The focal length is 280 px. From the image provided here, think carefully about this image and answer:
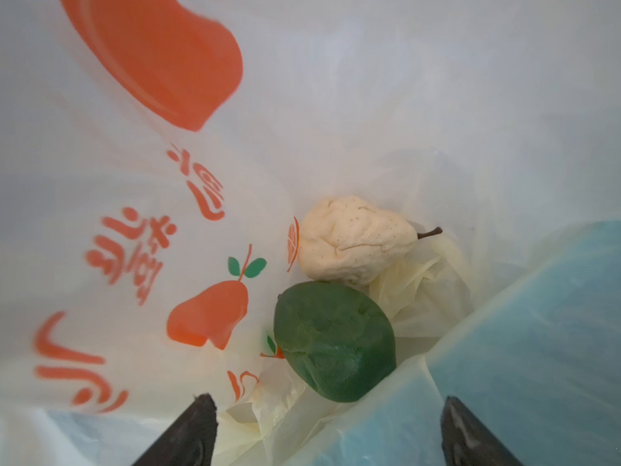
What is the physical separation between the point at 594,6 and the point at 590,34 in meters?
0.03

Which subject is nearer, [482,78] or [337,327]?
[337,327]

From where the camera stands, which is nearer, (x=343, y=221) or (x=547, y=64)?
(x=343, y=221)

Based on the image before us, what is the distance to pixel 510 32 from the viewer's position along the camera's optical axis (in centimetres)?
24.6

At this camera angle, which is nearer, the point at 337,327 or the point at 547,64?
the point at 337,327

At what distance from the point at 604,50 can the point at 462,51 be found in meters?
0.11

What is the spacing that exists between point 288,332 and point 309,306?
0.02 m

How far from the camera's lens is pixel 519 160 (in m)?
0.22

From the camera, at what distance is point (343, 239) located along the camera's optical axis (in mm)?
182

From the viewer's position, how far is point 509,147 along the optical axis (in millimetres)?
222

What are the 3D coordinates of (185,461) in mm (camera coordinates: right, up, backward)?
(-31, -53, -69)

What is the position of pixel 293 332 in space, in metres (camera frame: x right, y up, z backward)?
(-0.010, -0.061, -0.180)

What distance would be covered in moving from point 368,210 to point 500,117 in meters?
0.15

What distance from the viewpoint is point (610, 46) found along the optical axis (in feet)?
0.71

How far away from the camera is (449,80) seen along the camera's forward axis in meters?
0.25

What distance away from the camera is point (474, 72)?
24.7 centimetres

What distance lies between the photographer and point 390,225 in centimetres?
18.9

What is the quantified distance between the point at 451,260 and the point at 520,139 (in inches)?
4.46

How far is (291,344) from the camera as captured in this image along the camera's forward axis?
179 mm

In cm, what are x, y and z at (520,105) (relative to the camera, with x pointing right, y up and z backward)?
(18.3, 10.2, -22.7)

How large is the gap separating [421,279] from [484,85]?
17.5 centimetres
